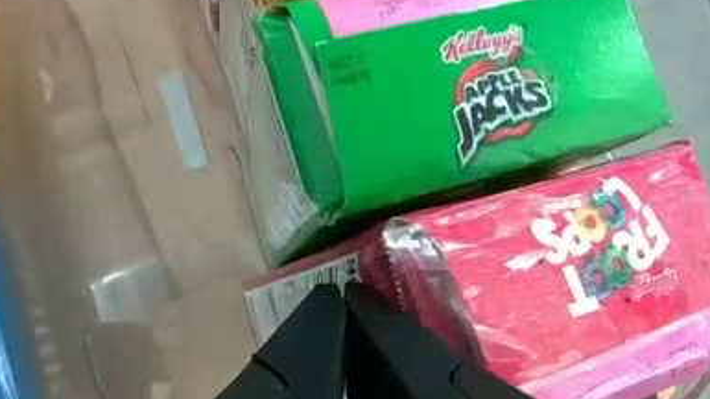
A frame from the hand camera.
The depth of pixel column 268, row 43 is 10.5 cm.
The depth of pixel column 270, row 58 is 10.5 cm.
The depth of pixel column 332, row 146 is 10.0 cm.
The depth of pixel column 415, row 47 is 10.5 cm.
The depth of pixel column 685, row 154 is 11.7 cm.
The depth of pixel column 522, row 54 is 11.0 cm.
